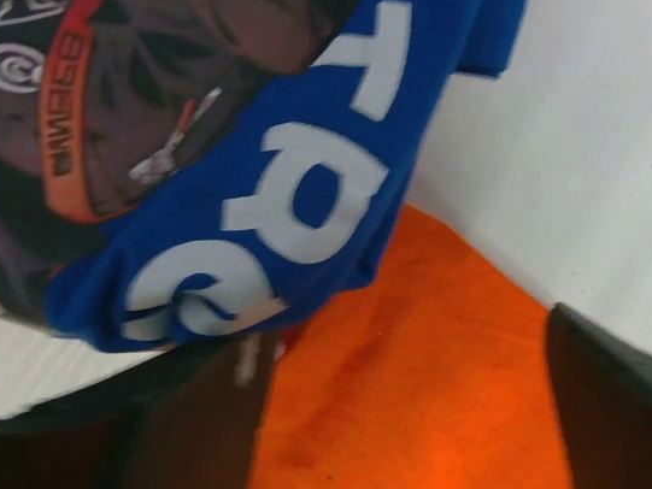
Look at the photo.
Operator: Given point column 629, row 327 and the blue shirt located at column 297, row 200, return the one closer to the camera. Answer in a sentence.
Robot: Between point column 629, row 327 and the blue shirt located at column 297, row 200, the one that comes first in depth is the blue shirt located at column 297, row 200.
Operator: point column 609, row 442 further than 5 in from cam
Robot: no
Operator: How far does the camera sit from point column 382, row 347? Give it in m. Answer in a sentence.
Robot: The z-distance from the camera to point column 382, row 347 is 0.190 m.
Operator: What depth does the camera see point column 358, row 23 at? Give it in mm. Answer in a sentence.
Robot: Point column 358, row 23 is at a depth of 118 mm.
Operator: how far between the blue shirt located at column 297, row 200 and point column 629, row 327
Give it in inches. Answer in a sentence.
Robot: The distance from the blue shirt located at column 297, row 200 to point column 629, row 327 is 6.1 in.
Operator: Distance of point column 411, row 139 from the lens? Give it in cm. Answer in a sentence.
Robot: The depth of point column 411, row 139 is 11.9 cm.
